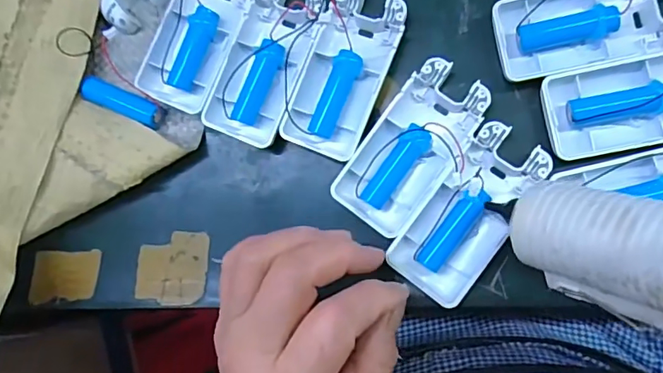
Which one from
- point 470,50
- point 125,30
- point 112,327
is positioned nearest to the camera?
point 470,50

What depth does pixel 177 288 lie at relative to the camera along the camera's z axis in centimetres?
29.5

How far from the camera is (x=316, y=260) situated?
212mm

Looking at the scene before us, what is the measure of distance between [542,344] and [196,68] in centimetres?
27.3

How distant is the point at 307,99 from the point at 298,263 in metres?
0.107

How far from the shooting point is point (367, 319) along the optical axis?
21.0 centimetres

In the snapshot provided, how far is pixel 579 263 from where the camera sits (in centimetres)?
18.9

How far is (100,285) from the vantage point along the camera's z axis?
305 mm

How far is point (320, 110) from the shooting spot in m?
0.274

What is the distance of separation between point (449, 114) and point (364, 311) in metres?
0.121

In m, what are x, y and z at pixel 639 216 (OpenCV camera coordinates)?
(0.111, 0.011, 0.174)

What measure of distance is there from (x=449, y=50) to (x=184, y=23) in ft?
0.501

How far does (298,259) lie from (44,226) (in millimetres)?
175

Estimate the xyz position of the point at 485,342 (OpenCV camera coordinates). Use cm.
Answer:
(10.0, 10.2, 32.1)

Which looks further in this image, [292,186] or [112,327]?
[112,327]

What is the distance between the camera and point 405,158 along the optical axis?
0.261 metres

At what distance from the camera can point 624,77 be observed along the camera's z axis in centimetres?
24.4

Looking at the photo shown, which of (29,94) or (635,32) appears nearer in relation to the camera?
(635,32)

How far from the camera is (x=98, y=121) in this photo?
0.295m

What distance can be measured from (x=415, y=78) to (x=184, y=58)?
0.438ft

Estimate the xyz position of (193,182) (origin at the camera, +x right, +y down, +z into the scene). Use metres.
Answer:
(-0.082, -0.003, 0.300)

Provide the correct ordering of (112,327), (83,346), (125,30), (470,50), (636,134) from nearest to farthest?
(636,134), (470,50), (125,30), (83,346), (112,327)
